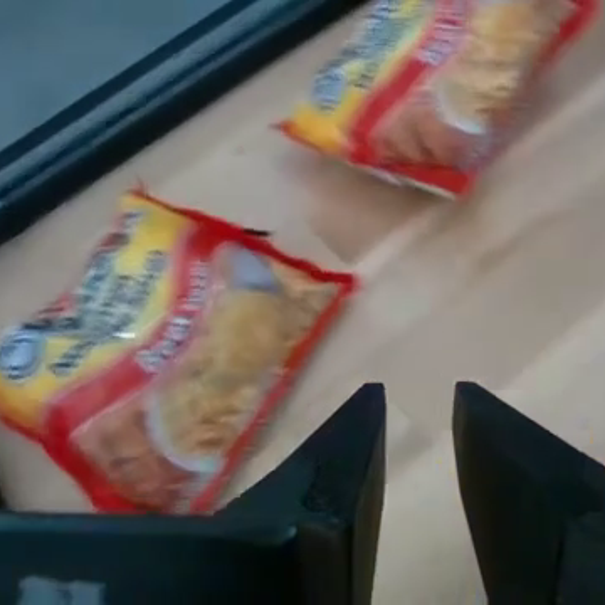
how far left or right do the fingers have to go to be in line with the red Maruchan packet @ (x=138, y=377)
Left 10.1 cm
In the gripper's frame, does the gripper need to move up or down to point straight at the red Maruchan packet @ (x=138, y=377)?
Down
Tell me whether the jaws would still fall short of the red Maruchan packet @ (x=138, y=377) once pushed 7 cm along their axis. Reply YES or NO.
YES
